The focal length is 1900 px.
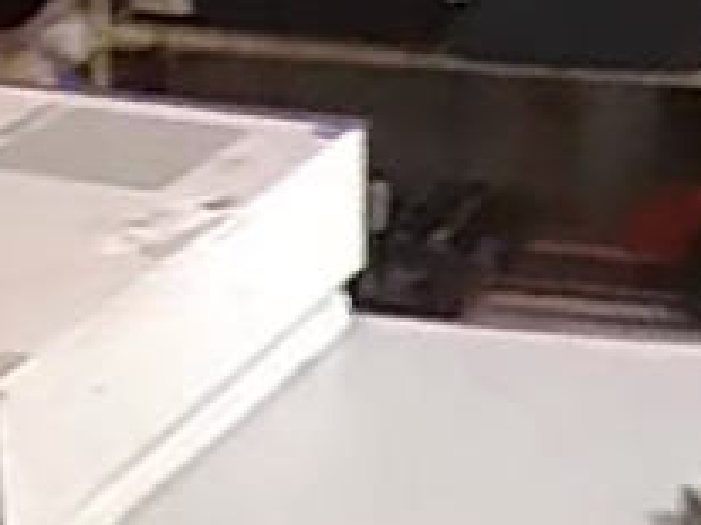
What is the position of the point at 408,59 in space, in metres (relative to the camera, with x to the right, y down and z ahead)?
(0.084, -0.300, 2.833)

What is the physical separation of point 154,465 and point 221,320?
0.242ft

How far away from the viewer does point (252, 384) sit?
0.854 metres

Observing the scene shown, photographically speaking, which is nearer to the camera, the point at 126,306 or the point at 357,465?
the point at 126,306

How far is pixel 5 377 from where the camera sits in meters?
0.670

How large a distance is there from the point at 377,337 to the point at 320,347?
0.046 m

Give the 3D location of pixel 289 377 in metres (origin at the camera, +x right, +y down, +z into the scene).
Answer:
(-0.028, 0.054, 0.886)

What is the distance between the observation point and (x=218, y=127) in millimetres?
958

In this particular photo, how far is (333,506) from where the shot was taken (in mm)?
883

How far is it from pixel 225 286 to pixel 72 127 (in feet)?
0.593

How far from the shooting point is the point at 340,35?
2.851 meters

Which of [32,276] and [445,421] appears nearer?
[32,276]

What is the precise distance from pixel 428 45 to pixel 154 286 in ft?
6.423

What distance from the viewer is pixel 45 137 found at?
947 mm

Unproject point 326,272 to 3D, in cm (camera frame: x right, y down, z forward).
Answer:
(-1.1, 0.5, 90.9)

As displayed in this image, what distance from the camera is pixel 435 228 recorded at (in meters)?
2.770

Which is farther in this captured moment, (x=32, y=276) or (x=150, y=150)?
(x=150, y=150)

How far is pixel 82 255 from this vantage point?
79.9cm

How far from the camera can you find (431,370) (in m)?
0.912

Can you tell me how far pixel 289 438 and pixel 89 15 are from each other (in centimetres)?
212.8

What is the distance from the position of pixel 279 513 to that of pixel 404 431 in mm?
70
